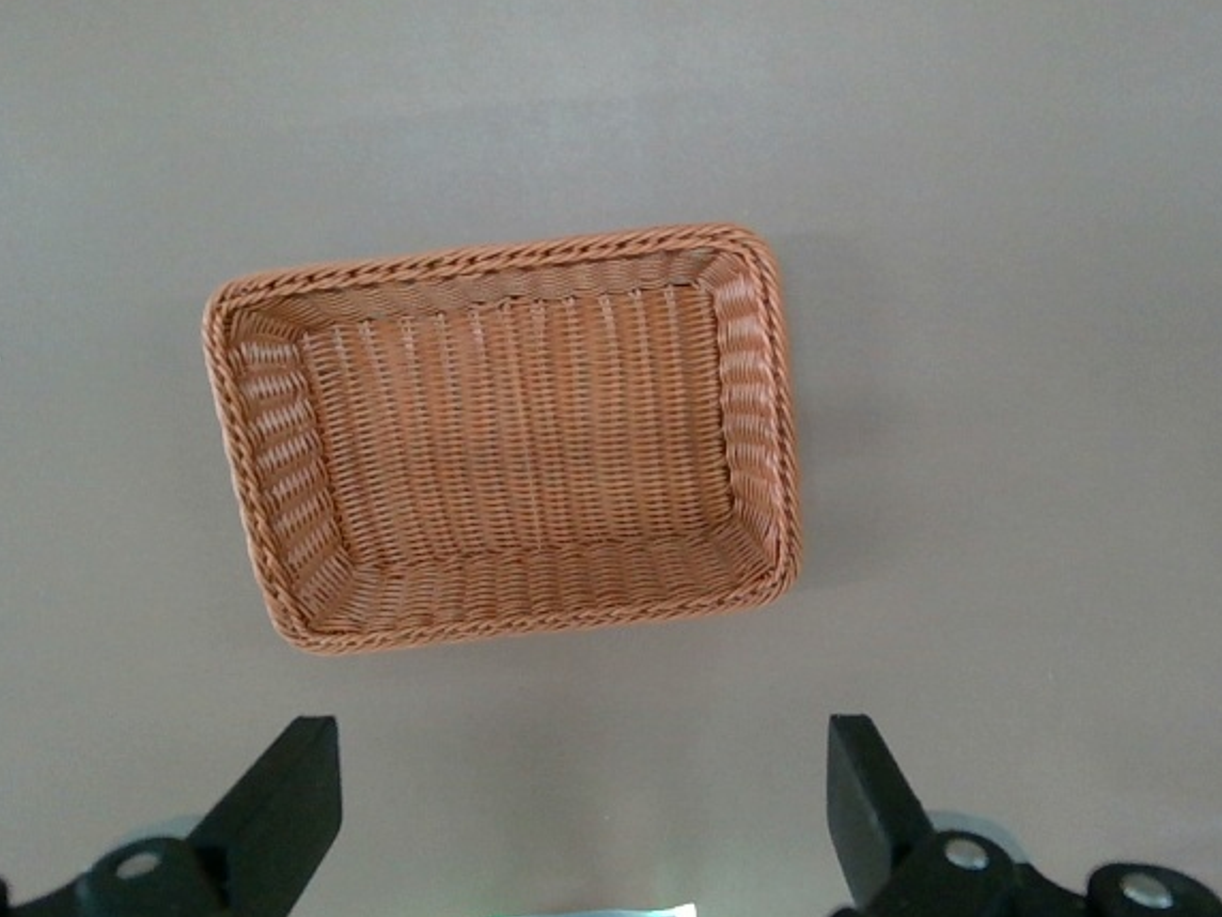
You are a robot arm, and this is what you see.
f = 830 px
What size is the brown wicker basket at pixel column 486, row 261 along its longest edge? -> Probably 34.5 centimeters.
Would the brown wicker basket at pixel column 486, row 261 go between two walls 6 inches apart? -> No.
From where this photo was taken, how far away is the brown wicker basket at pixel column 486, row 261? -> Close to 48.4 centimeters.
